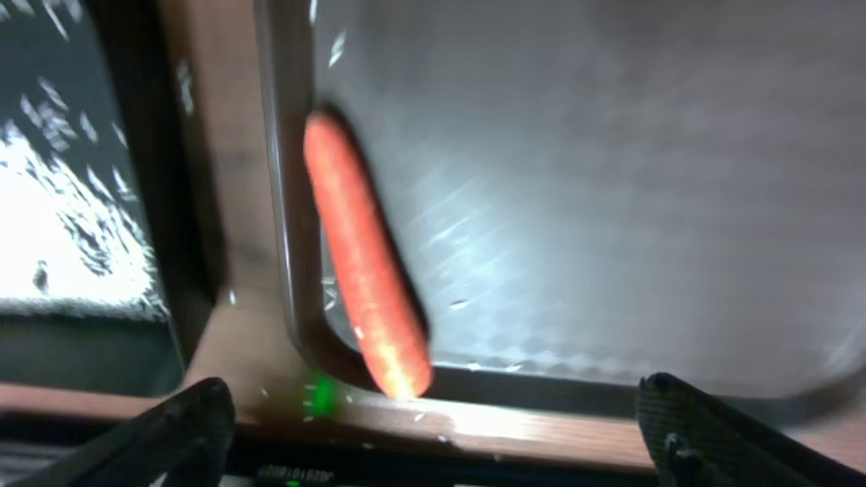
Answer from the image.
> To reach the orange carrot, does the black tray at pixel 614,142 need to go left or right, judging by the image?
left
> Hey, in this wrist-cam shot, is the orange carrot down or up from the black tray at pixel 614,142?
down
